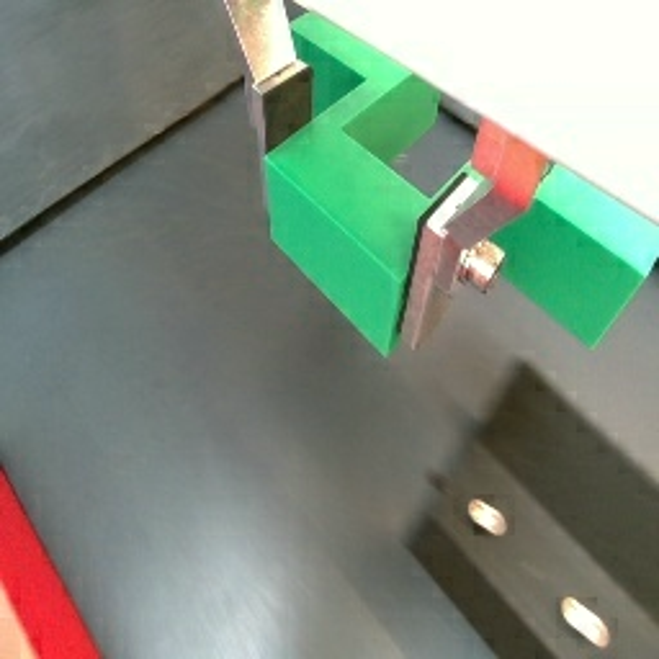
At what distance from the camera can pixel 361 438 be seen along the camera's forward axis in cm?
22.0

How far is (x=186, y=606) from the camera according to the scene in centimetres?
18.3

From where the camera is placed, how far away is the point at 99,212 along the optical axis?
27.8cm

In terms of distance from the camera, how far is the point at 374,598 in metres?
0.19

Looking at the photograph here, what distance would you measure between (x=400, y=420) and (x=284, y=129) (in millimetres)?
132

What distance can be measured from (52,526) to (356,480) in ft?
0.49

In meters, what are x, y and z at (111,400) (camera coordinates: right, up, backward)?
(-0.116, -0.028, -0.222)

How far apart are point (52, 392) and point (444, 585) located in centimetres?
21.9

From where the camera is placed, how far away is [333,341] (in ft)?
0.80

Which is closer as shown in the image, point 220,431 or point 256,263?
point 220,431

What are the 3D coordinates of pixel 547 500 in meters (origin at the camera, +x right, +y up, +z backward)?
(0.113, -0.063, -0.200)

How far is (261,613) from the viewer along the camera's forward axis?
0.18 meters

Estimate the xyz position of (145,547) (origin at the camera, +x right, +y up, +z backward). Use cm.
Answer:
(-8.5, -7.8, -19.3)

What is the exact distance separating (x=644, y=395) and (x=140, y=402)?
0.29 m

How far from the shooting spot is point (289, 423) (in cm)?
22.1

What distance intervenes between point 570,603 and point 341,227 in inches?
6.52

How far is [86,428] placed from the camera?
0.21 m

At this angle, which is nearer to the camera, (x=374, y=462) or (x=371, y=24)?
(x=371, y=24)

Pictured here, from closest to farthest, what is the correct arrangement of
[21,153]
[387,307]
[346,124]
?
[387,307]
[346,124]
[21,153]

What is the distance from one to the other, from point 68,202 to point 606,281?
0.32m

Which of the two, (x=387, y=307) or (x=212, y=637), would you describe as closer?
(x=387, y=307)

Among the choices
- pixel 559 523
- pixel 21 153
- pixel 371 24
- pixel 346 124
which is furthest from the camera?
pixel 21 153

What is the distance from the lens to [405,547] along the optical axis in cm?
19.8
